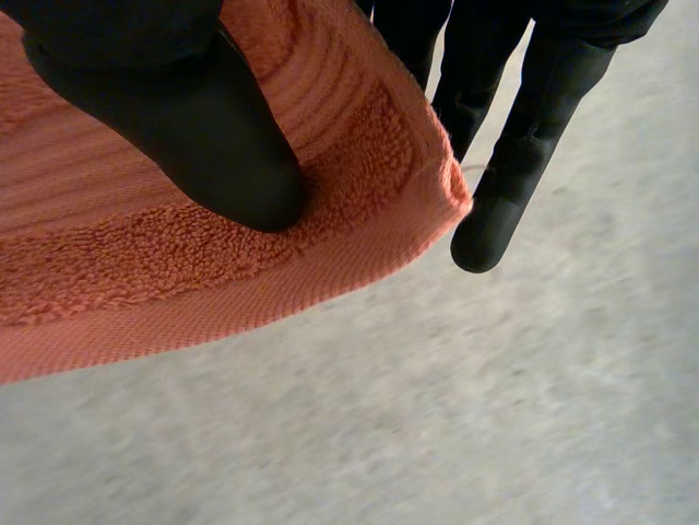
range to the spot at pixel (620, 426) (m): 0.790
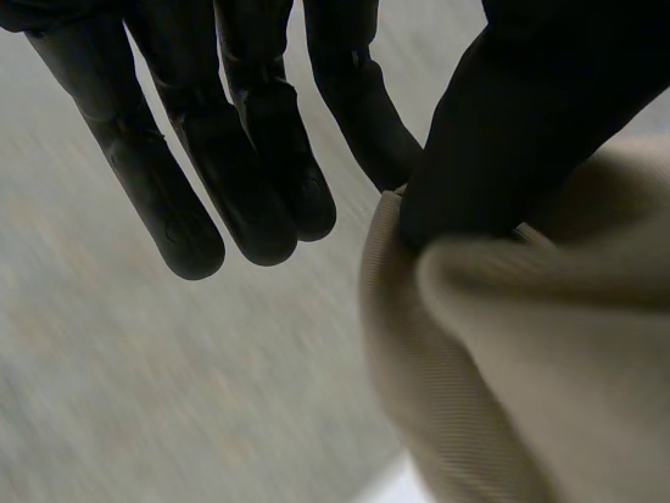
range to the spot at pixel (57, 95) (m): 0.564
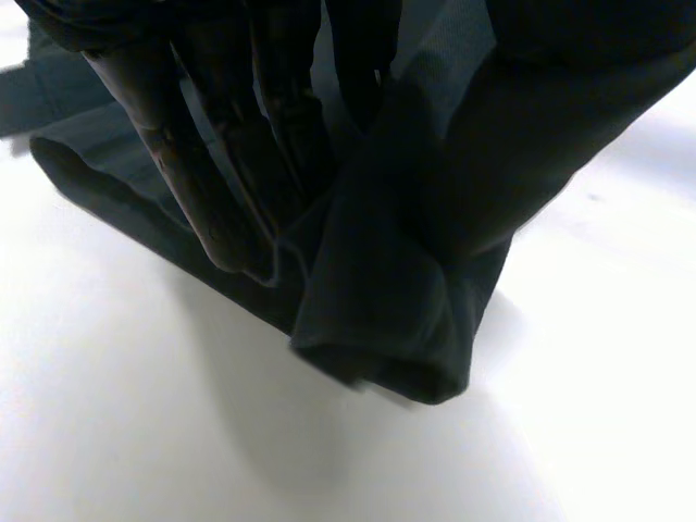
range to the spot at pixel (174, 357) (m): 0.279
